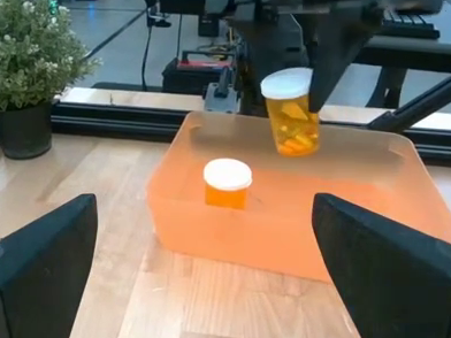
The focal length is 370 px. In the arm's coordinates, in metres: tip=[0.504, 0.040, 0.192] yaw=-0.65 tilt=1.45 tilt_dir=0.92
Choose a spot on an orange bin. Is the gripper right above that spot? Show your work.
Orange bin: pixel (377, 183)
Spot straight below the gripper: below the picture
Gap right in the picture ≈ 0.225 m
Gap up in the picture ≈ 0.277 m
Picture right, in the arm's axes = (cos(yaw), sin(yaw)) = (cos(-0.65), sin(-0.65)) = (0.796, -0.605)
Picture up, in the arm's axes = (-sin(yaw), cos(yaw)) = (0.605, 0.796)
Move = gap right * picture right + gap up * picture up = 0.225 * (0.796, -0.605) + 0.277 * (0.605, 0.796) = (0.347, 0.084) m
Target = tip + move = (0.504, 0.040) + (0.347, 0.084) = (0.851, 0.124) m
Length of the move = sqrt(0.347^2 + 0.084^2) = 0.357 m
Lined up (within 0.02 m)? 0.357 >= 0.02, so no
